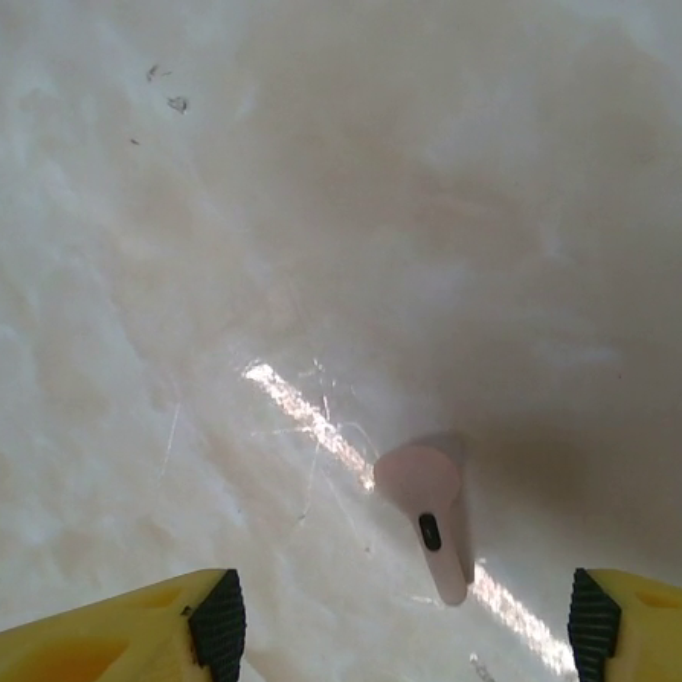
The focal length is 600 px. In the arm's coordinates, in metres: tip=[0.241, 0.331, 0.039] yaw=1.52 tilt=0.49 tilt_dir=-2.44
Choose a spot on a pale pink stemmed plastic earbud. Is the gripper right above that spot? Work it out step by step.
Pale pink stemmed plastic earbud: pixel (415, 476)
Where the gripper would land: (455, 535)
Error right in the image ≈ -0.008 m
Error up in the image ≈ 0.012 m
Image right, in the arm's axes = (cos(yaw), sin(yaw)) = (cos(1.52), sin(1.52)) = (0.051, 0.999)
Image up, in the arm's axes = (-sin(yaw), cos(yaw)) = (-0.999, 0.051)
Move = error right × image right + error up × image up = -0.008 × (0.051, 0.999) + 0.012 × (-0.999, 0.051) = (-0.012, -0.007) m
Target = tip + move = (0.241, 0.331) + (-0.012, -0.007) = (0.229, 0.324) m
Length of the move = √((-0.012)² + (-0.007)²) = 0.014 m
Lined up (within 0.02 m)? 0.014 < 0.02, so yes
